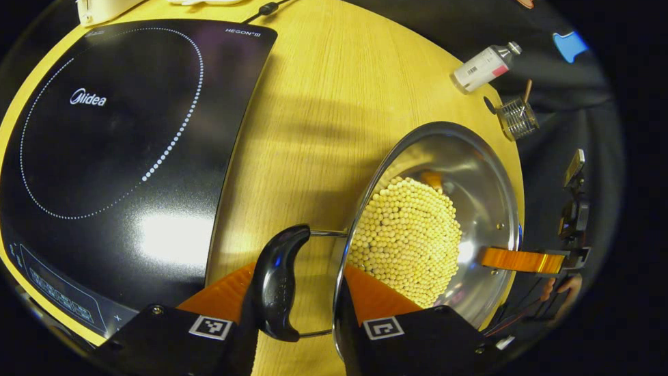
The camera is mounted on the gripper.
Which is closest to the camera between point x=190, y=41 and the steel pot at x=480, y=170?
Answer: point x=190, y=41
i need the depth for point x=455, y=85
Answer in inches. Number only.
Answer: 13.3
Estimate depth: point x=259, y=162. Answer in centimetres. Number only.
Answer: 16.5
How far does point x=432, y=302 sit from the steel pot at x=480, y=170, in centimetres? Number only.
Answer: 17.3
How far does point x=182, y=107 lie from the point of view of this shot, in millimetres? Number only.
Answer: 104
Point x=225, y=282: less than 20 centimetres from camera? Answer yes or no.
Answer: yes
